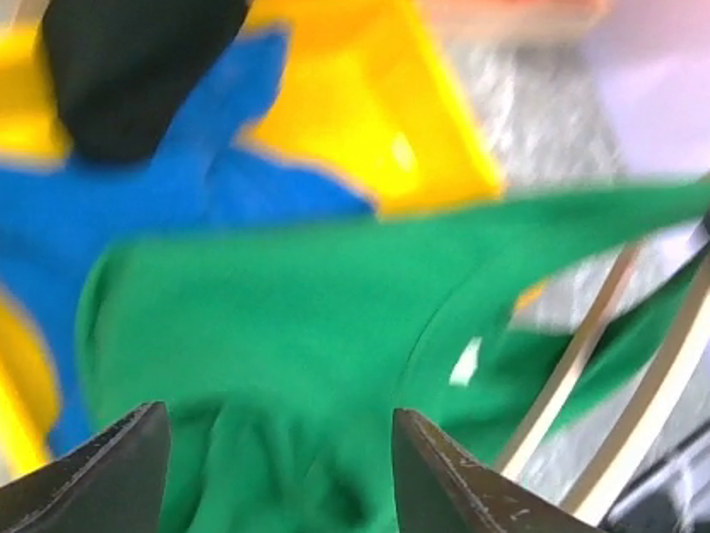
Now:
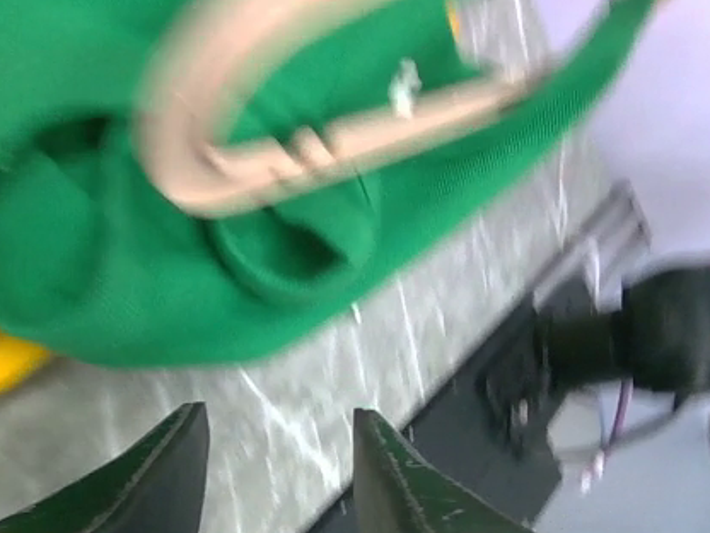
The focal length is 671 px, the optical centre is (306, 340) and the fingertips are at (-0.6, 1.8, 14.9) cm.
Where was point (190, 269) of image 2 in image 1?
[263, 513]
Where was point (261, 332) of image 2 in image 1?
out of view
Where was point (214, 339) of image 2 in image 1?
out of view
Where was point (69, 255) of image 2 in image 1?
[181, 493]
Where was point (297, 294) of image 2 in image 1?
out of view
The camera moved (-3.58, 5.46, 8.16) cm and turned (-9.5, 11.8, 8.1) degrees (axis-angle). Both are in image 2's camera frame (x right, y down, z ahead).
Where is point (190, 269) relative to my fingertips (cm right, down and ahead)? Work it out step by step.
In image 1: (263, 513)
Lens distortion: small
With the camera's turn undone = (263, 513) rotated by (9.5, -11.8, -8.1) degrees = (141, 416)
Parallax in y = 416 − 269 = 147 px
Pixels from centre = 416 − 340 = 76 px
Depth = (focal length × move down − pixels from centre × move ahead) / parallax = (671 × 5.46 − 76 × 8.16) / 147 = (3663.66 − 620.16) / 147 = 3043.5 / 147 = 20.7 cm
Right of the camera = (x − centre x) × depth / focal length = (190 − 306) × 20.7 / 671 = -3.6 cm
Down from the camera = (y − centre y) × depth / focal length = (269 − 340) × 20.7 / 671 = -2.2 cm
Offset = (right, down, depth) − fingertips = (-3.6, -2.2, 20.7) − (-0.6, 1.8, 14.9) = (-3.0, -4.0, 5.8) cm
Would closing now pinch that exact spot? no
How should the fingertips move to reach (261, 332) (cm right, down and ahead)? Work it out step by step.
In image 1: out of view, so can't triangulate
Depth by eye ≈ 23.9 cm
Right of the camera = (x − centre x) × depth / focal length = (261 − 306) × 23.9 / 671 = -1.6 cm
Down from the camera = (y − centre y) × depth / focal length = (332 − 340) × 23.9 / 671 = -0.3 cm
Offset = (right, down, depth) − fingertips = (-1.6, -0.3, 23.9) − (-0.6, 1.8, 14.9) = (-1.0, -2.1, 9.0) cm
Would closing now pinch that exact spot? no
